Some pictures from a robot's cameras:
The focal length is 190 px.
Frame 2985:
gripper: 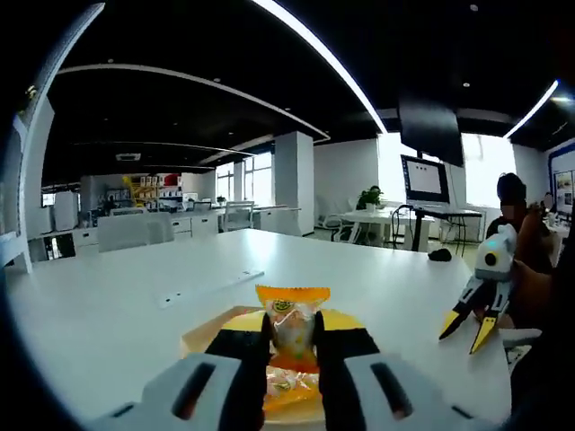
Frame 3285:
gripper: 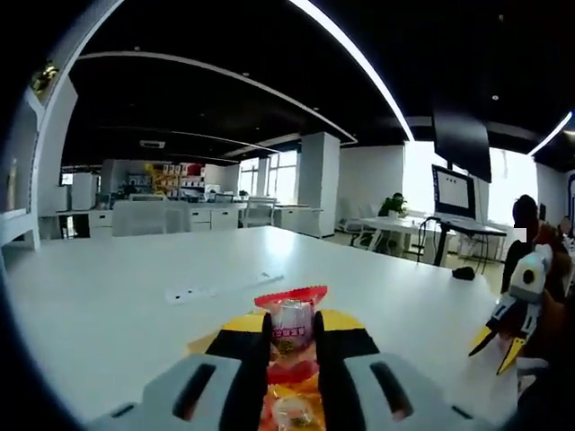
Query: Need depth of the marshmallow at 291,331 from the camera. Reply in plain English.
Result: It's about 9.4 cm away.
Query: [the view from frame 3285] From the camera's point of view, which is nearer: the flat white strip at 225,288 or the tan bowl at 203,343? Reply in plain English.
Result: The tan bowl is in front.
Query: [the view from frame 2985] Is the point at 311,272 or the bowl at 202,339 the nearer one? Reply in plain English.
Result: Looks like the bowl at 202,339.
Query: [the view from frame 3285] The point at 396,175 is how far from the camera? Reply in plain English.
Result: It's 395.3 cm away.
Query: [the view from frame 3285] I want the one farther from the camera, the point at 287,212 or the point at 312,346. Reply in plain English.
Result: The point at 287,212.
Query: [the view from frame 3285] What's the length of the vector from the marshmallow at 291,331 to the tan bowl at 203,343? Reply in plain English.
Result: It's about 15.0 cm.
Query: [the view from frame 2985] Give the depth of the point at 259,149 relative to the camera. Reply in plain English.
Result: I'd say 533.4 cm.
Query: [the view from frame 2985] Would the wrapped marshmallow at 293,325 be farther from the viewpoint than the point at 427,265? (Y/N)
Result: N.
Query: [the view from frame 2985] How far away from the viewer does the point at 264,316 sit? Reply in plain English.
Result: Depth: 9.7 cm.
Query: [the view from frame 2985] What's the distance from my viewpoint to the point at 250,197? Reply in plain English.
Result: Roughly 567.7 cm.
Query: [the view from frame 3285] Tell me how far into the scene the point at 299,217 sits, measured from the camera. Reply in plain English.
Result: Close to 327.3 cm.
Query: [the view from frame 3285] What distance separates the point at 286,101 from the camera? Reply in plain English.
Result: Close to 302.3 cm.
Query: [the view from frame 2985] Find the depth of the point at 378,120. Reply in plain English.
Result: 311.7 cm.
